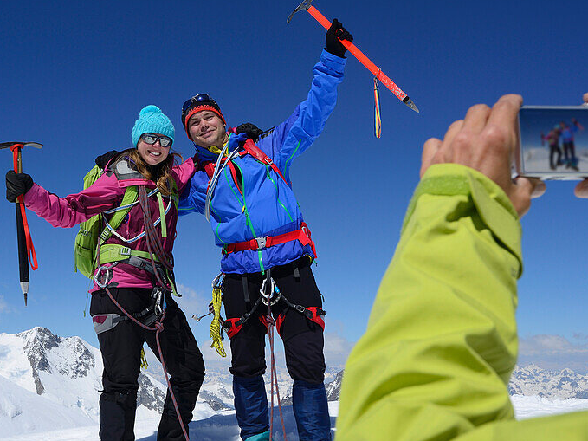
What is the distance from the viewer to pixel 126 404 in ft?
13.8

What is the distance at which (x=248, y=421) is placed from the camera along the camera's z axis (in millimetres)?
4452

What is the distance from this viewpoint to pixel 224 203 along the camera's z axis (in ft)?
15.2

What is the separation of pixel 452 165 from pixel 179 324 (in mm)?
4425

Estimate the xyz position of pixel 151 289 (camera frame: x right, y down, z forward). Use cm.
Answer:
(-135, 65, 457)

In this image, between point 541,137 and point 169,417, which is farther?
point 169,417

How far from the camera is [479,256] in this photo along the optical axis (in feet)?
2.28

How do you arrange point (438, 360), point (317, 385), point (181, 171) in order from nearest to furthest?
1. point (438, 360)
2. point (317, 385)
3. point (181, 171)

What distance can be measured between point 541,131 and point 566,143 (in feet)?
0.26

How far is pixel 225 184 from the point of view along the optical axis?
4.65 m

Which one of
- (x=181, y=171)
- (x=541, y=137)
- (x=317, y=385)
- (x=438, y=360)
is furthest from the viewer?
(x=181, y=171)

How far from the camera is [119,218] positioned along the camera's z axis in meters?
4.55

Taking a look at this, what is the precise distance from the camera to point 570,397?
25.0 ft

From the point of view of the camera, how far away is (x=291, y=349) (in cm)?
436

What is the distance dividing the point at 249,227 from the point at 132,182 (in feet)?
3.96

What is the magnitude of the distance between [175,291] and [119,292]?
1.85 feet

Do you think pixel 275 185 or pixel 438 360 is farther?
pixel 275 185

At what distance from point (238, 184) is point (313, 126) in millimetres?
896

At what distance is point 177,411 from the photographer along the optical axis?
14.6ft

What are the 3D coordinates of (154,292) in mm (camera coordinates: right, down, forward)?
(-1302, 670, 4524)

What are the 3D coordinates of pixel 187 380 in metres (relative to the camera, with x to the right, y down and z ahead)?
(-1.04, 1.56, 4.76)

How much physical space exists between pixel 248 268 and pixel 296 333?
718mm

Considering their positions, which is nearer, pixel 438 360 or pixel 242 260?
pixel 438 360
